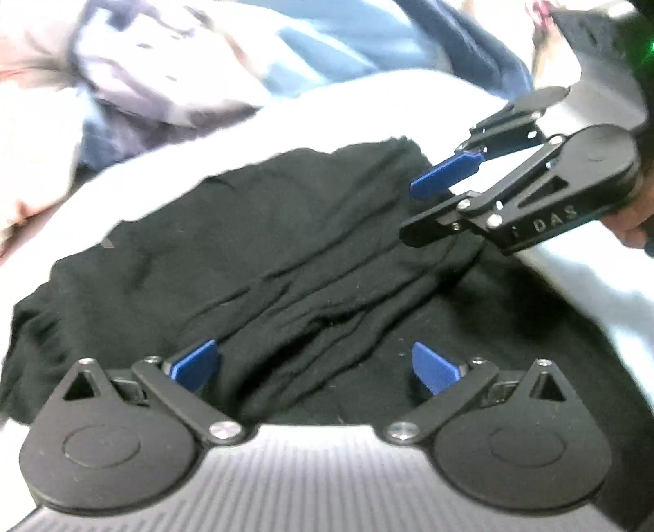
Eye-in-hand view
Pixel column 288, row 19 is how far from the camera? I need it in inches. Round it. About 14 inches from the camera.
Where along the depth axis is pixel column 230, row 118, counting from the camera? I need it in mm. Close to 419 millimetres.
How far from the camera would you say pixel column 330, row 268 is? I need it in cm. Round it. Maybe 20 centimetres.
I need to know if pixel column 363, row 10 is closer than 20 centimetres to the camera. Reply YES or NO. NO
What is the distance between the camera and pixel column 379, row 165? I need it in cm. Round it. It's about 25 centimetres away.
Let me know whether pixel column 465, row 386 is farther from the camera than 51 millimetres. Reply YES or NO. YES
